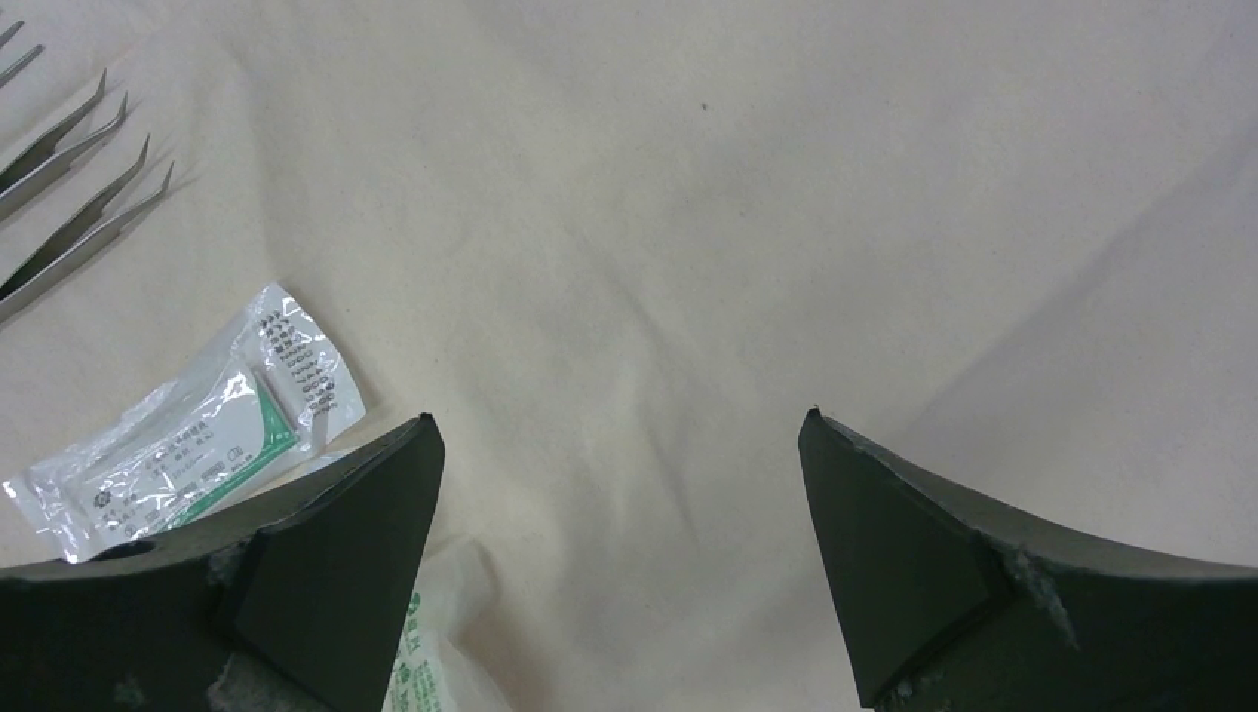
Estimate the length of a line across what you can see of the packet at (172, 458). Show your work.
Actual size: about 12.6 cm
Edges: (54, 547), (330, 342)
Apparent size = sqrt((330 - 54)^2 + (547 - 342)^2) = 344 px
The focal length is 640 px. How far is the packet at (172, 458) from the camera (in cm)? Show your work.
Depth = focal length * actual size / apparent size = 640 * 12.6 / 344 = 23.4 cm
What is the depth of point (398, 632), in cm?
12.2
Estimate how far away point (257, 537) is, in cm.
7.9
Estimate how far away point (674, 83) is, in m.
0.237
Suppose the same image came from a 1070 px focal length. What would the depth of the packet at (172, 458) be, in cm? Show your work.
Depth = focal length * actual size / apparent size = 1070 * 12.6 / 344 = 39.2 cm
